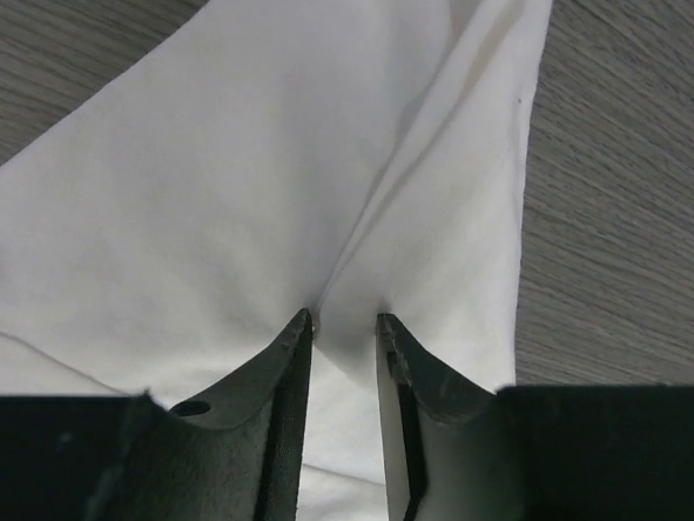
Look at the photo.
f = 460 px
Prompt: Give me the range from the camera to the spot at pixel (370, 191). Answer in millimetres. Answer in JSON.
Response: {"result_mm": 137}

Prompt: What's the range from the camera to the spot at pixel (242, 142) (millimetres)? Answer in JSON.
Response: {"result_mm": 125}

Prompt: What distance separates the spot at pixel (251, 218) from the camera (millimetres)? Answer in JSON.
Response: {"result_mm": 134}

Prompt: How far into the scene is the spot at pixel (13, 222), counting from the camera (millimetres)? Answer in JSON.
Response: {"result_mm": 122}

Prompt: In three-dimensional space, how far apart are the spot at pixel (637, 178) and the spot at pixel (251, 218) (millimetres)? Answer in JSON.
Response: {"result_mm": 129}

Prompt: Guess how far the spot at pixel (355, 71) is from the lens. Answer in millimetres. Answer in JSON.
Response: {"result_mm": 122}

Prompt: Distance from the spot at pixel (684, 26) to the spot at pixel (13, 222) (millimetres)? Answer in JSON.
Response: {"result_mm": 198}

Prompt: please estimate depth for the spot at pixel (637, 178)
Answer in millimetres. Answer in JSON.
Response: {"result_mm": 153}

